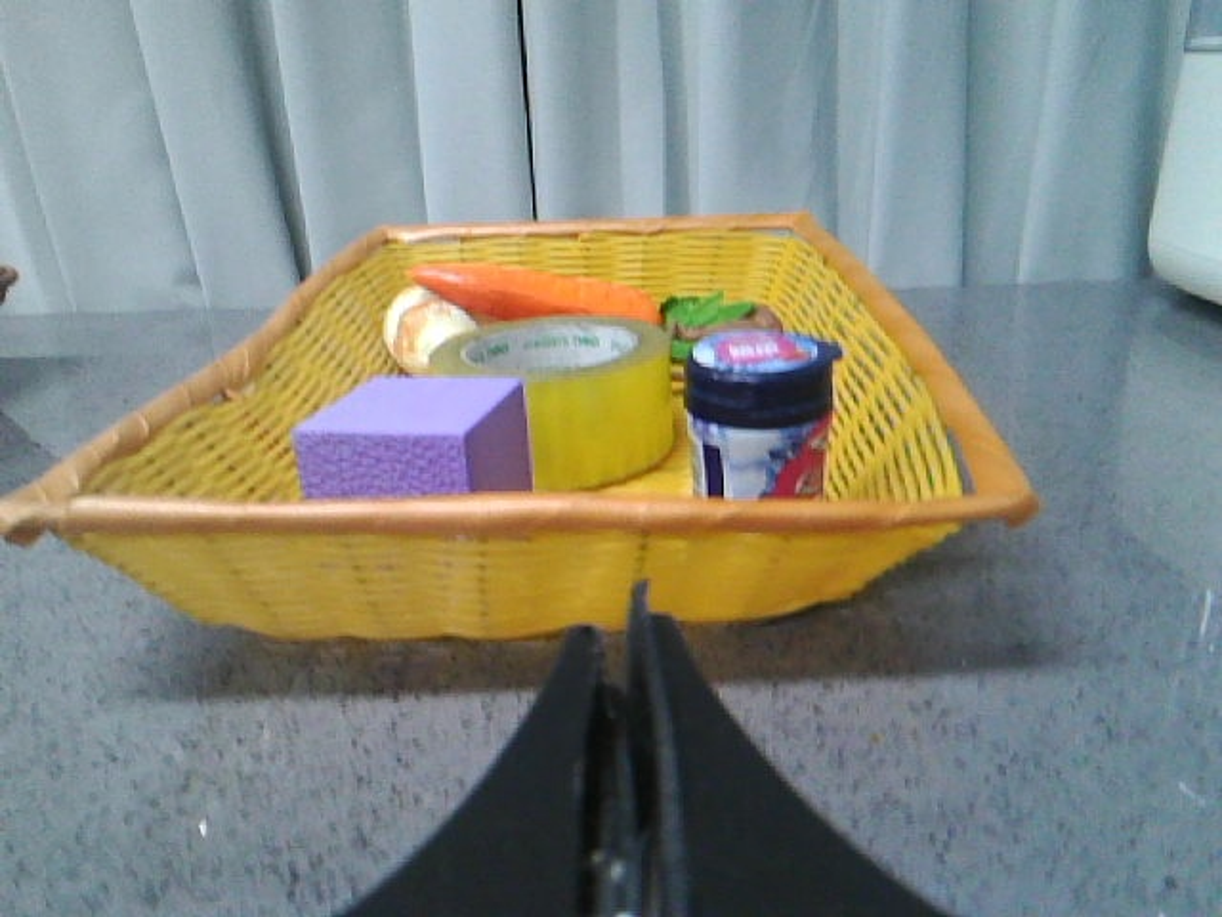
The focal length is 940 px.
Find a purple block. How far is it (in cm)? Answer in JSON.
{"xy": [411, 440], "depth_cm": 29.3}
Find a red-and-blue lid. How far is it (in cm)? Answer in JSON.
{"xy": [762, 409], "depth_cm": 28.2}
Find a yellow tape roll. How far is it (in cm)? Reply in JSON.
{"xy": [564, 396], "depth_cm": 38.1}
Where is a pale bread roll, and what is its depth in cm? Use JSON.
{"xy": [417, 331], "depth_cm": 50.0}
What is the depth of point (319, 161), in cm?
73.5
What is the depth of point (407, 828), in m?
0.236
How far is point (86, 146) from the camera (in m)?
0.739
